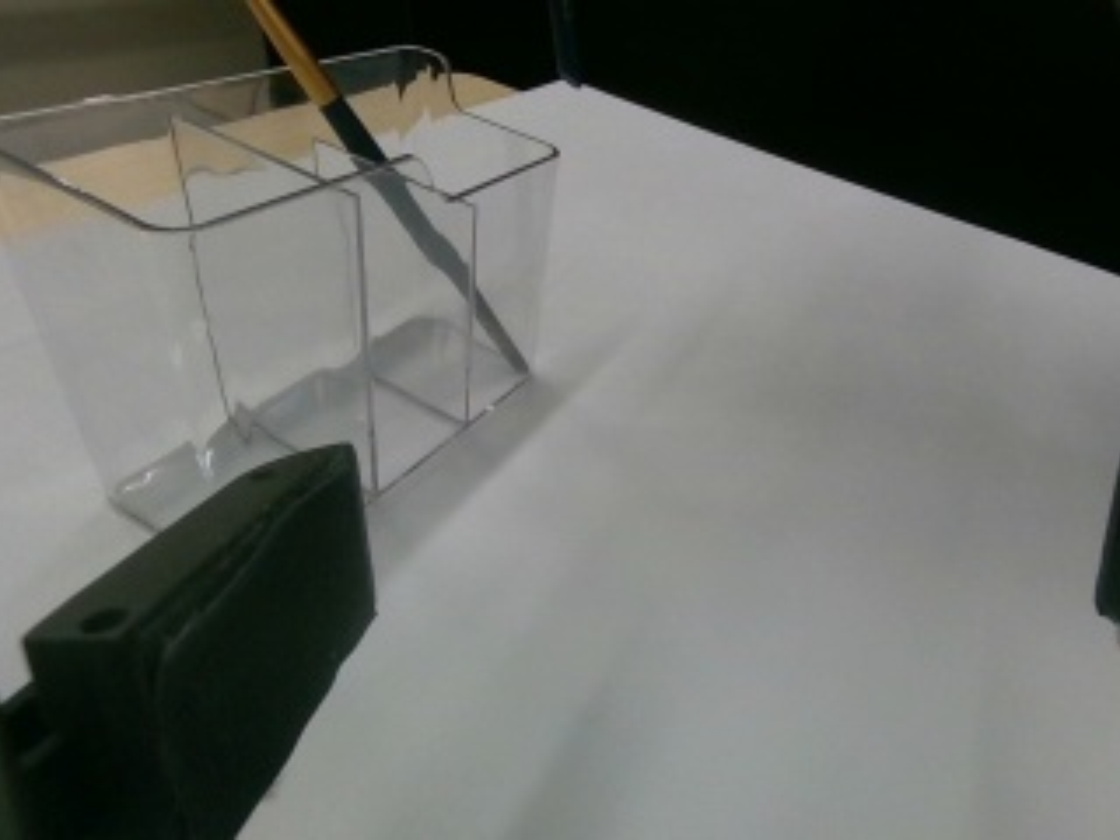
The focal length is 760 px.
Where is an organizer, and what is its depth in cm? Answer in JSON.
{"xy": [278, 288], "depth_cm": 15.5}
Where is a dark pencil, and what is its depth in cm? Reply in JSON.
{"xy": [320, 89], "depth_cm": 20.3}
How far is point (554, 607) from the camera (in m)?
0.206
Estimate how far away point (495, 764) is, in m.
0.171
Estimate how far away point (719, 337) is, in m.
0.329
